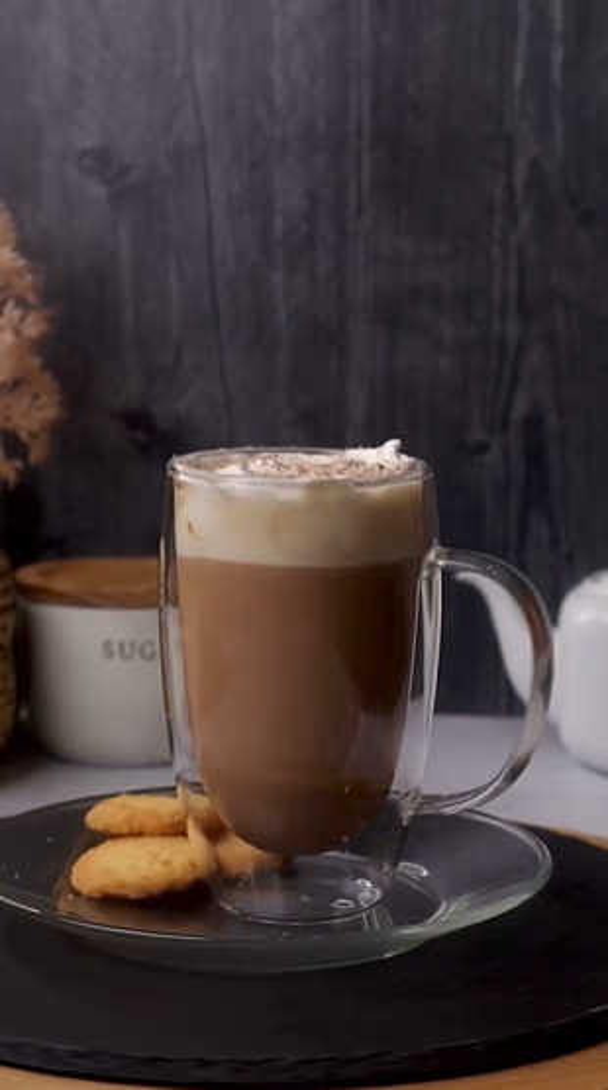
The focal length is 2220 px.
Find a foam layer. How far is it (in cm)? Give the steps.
Position in the image: (303, 508)
Edges: (177, 506), (432, 510)
Span in the image = √((432 − 177)² + (510 − 506)²) = 255 px
True span ≈ 7.6 cm
Distance = focal length × true span ÷ span in the image = 2220 × 7.6 ÷ 255 = 66.2 cm
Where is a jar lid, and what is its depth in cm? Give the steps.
Position in the image: (93, 583)
Edges: (16, 583), (157, 583)
Span in the image = 157 − 16 = 141 px
True span ≈ 5.7 cm
Distance = focal length × true span ÷ span in the image = 2220 × 5.7 ÷ 141 = 89.7 cm
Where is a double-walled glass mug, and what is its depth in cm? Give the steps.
Position in the image: (314, 667)
Edges: (306, 451), (318, 922)
Span in the image = √((318 − 306)² + (922 − 451)²) = 471 px
True span ≈ 14.4 cm
Distance = focal length × true span ÷ span in the image = 2220 × 14.4 ÷ 471 = 67.9 cm
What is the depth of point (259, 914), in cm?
67.9
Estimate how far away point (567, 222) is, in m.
0.94
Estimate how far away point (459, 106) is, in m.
0.94
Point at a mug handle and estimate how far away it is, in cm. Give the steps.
Position in the image: (538, 665)
Edges: (479, 553), (493, 796)
Span in the image = √((493 − 479)² + (796 − 553)²) = 243 px
True span ≈ 7.5 cm
Distance = focal length × true span ÷ span in the image = 2220 × 7.5 ÷ 243 = 68.5 cm
